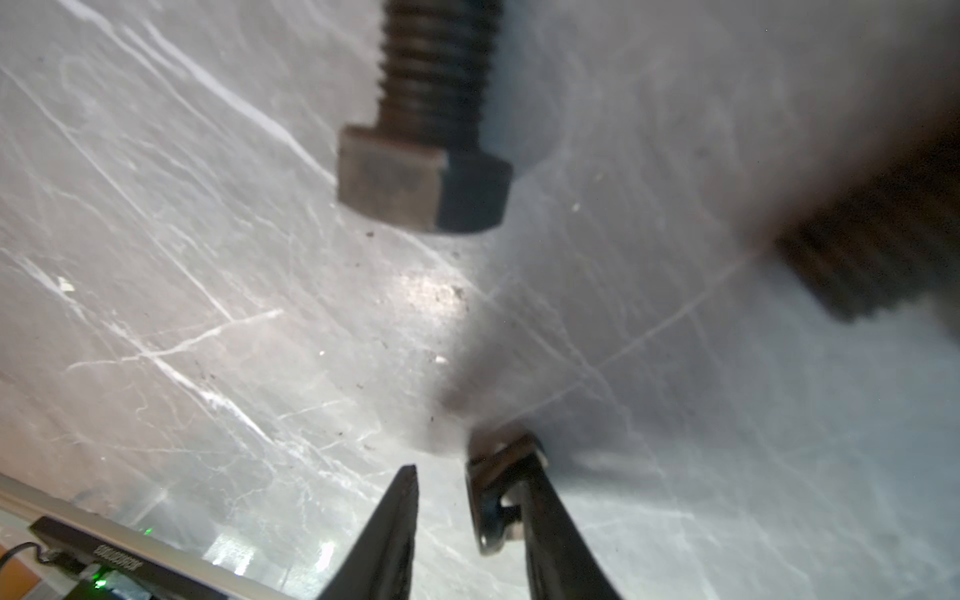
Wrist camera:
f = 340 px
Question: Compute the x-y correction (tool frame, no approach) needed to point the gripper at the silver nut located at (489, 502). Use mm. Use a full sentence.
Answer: The lateral and vertical move bringing the gripper in line with the silver nut located at (489, 502) is 4 millimeters right and 1 millimeter down.

